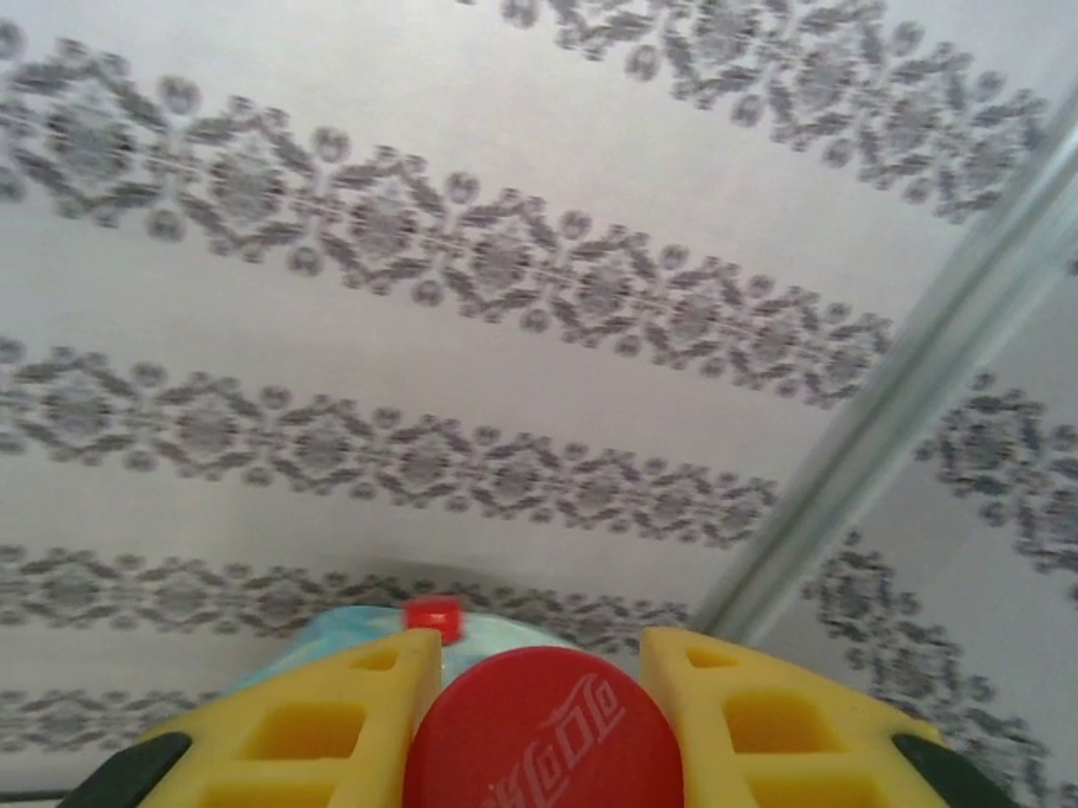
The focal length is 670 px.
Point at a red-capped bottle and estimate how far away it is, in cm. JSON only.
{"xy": [543, 749], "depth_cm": 7.1}
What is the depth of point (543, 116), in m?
0.298
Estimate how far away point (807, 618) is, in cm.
48.4
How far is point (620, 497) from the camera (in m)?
0.450
